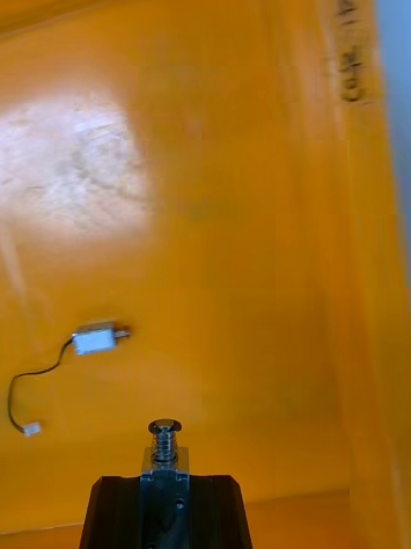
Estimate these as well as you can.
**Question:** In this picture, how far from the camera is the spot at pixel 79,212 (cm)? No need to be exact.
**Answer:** 22 cm

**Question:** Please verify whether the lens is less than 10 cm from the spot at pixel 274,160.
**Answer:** No

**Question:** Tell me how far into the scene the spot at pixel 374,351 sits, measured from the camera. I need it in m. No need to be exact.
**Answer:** 0.17 m

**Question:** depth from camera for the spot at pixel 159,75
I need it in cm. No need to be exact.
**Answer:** 21 cm

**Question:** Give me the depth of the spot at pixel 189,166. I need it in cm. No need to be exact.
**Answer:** 22 cm

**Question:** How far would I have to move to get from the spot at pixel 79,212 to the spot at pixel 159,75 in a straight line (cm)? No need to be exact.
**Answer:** 8 cm

